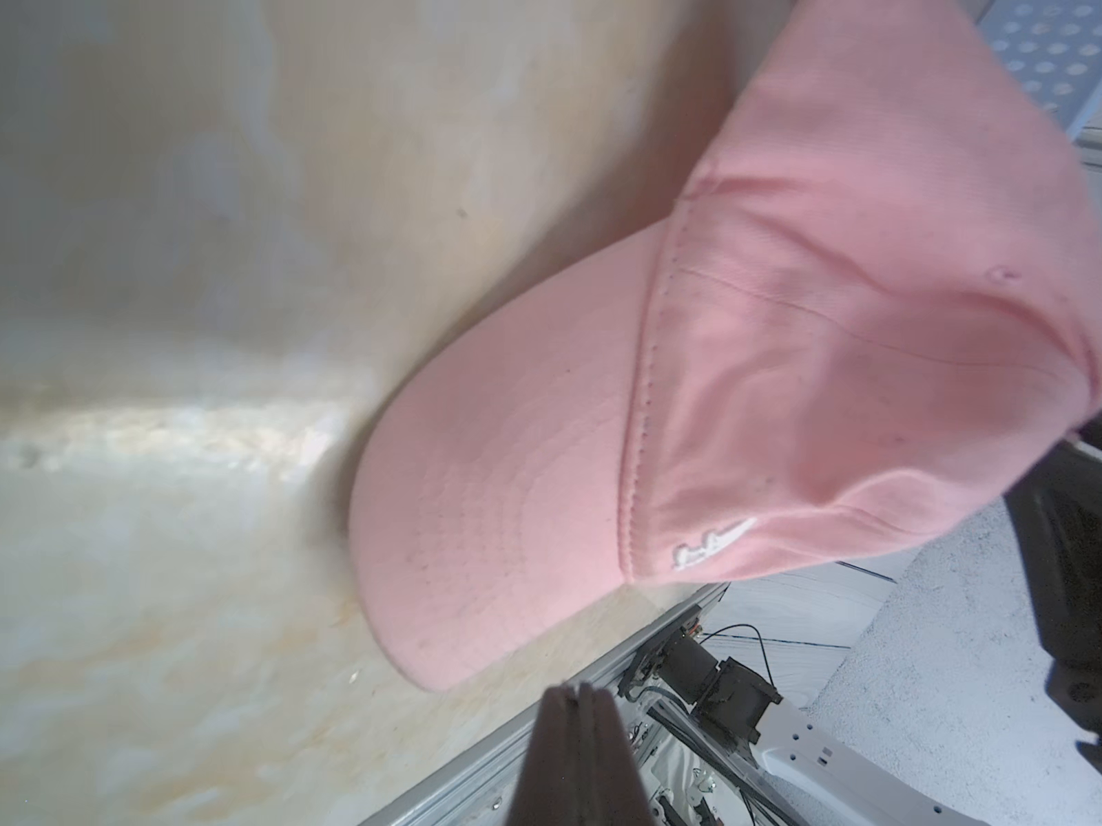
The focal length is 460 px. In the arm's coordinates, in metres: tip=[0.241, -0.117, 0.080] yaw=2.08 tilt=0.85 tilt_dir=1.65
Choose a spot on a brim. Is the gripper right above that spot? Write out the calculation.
Brim: at (485, 509)
Where the gripper would land: (429, 551)
Offset right in the image ≈ 0.015 m
Offset up in the image ≈ 0.005 m
Image right, in the arm's axes = (cos(yaw), sin(yaw)) = (cos(2.08), sin(2.08)) = (-0.487, 0.873)
Image up, in the arm's axes = (-sin(yaw), cos(yaw)) = (-0.873, -0.487)
Move = offset right * image right + offset up * image up = 0.015 * (-0.487, 0.873) + 0.005 * (-0.873, -0.487) = (-0.012, 0.011) m
New position = tip + move = (0.241, -0.117) + (-0.012, 0.011) = (0.229, -0.106) m
Distance to move = sqrt((-0.012)^2 + 0.011^2) = 0.016 m
Lined up (within 0.02 m)? 0.016 < 0.02, so yes
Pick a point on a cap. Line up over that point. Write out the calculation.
Cap: at (779, 385)
Where the gripper would land: (429, 551)
Offset right in the image ≈ 0.086 m
Offset up in the image ≈ 0.024 m
Image right, in the arm's axes = (cos(yaw), sin(yaw)) = (cos(2.08), sin(2.08)) = (-0.487, 0.873)
Image up, in the arm's axes = (-sin(yaw), cos(yaw)) = (-0.873, -0.487)
Move = offset right * image right + offset up * image up = 0.086 * (-0.487, 0.873) + 0.024 * (-0.873, -0.487) = (-0.063, 0.063) m
New position = tip + move = (0.241, -0.117) + (-0.063, 0.063) = (0.178, -0.054) m
Distance to move = sqrt((-0.063)^2 + 0.063^2) = 0.089 m
Already lined up (within 0.02 m)? 0.089 >= 0.02, so no
